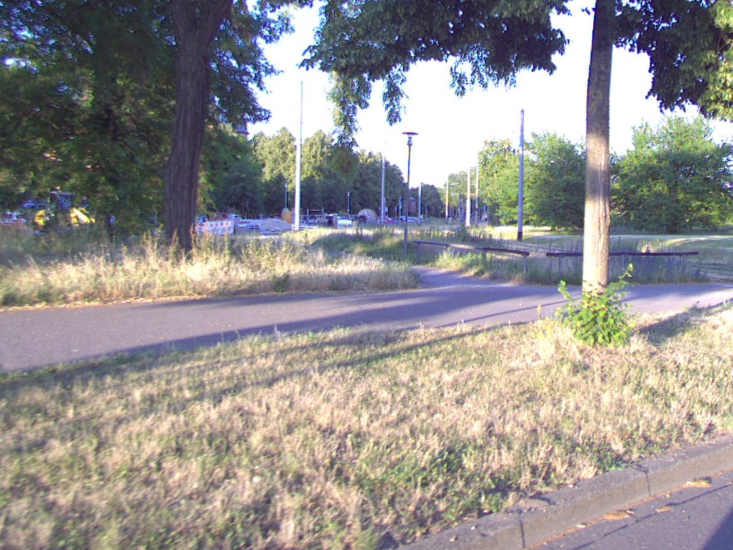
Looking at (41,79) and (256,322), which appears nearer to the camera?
(256,322)

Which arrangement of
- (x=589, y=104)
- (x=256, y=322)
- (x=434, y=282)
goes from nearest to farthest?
(x=589, y=104)
(x=256, y=322)
(x=434, y=282)

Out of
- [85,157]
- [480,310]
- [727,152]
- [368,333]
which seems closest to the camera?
[368,333]

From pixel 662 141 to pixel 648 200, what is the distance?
605 cm

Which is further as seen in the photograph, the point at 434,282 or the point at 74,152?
the point at 74,152

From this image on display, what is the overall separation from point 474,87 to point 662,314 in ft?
16.8

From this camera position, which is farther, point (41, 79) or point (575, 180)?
point (575, 180)

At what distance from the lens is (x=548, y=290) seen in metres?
13.2

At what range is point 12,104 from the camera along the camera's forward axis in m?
20.0

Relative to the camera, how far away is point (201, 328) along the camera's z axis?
8538mm

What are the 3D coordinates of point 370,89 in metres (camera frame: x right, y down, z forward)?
(0.09, -3.52, 13.18)

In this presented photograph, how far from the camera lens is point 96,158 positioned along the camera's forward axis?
20.4 m

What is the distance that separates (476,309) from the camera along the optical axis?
10251 mm

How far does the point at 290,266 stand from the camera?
42.6 feet

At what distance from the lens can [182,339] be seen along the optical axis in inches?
313

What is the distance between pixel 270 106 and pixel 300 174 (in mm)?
19645

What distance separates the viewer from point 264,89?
20.9 m

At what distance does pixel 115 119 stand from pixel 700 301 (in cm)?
1777

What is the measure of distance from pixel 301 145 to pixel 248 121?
2005 centimetres

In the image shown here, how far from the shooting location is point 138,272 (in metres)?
11.9

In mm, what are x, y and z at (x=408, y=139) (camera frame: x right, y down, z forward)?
(1431, -4360, 22277)

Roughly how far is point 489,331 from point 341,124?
7.44 metres

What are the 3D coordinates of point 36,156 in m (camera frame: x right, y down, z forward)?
(-10.66, -3.76, 23.25)
